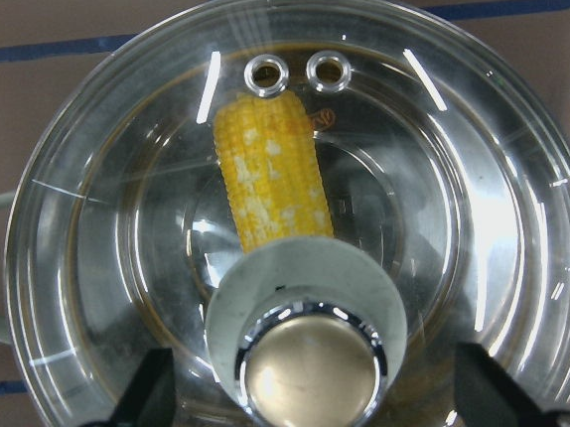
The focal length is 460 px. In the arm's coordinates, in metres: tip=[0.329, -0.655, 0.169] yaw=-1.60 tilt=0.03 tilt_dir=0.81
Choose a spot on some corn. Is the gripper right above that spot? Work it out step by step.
Corn: at (265, 144)
Spot straight below the gripper: (312, 358)
Offset right in the picture ~ -0.018 m
Offset up in the picture ~ 0.076 m
Picture right, in the arm's axes = (cos(yaw), sin(yaw)) = (cos(-1.60), sin(-1.60)) = (-0.029, -1.000)
Picture up, in the arm's axes = (-sin(yaw), cos(yaw)) = (1.000, -0.029)
Move = offset right * picture right + offset up * picture up = -0.018 * (-0.029, -1.000) + 0.076 * (1.000, -0.029) = (0.077, 0.016) m
Goal = tip + move = (0.329, -0.655) + (0.077, 0.016) = (0.406, -0.639) m
Distance to move = sqrt(0.077**2 + 0.016**2) = 0.079 m
Lined up (within 0.02 m)? 0.079 >= 0.02, so no
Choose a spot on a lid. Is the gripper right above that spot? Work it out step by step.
Lid: at (450, 176)
Spot straight below the gripper: (312, 358)
Offset right in the picture ~ 0.080 m
Offset up in the picture ~ 0.056 m
Picture right, in the arm's axes = (cos(yaw), sin(yaw)) = (cos(-1.60), sin(-1.60)) = (-0.029, -1.000)
Picture up, in the arm's axes = (-sin(yaw), cos(yaw)) = (1.000, -0.029)
Move = offset right * picture right + offset up * picture up = 0.080 * (-0.029, -1.000) + 0.056 * (1.000, -0.029) = (0.054, -0.082) m
Goal = tip + move = (0.329, -0.655) + (0.054, -0.082) = (0.383, -0.737) m
Distance to move = sqrt(0.054**2 + (-0.082)**2) = 0.098 m
Lined up (within 0.02 m)? 0.098 >= 0.02, so no
